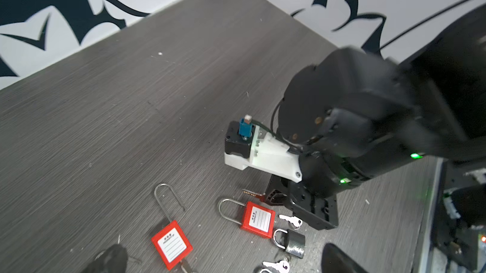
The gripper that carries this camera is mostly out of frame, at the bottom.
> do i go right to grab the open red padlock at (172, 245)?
No.
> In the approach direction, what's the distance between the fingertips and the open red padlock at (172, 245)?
Approx. 0.124 metres.
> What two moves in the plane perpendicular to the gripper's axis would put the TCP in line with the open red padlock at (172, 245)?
0.064 metres to the left, 0.151 metres down.
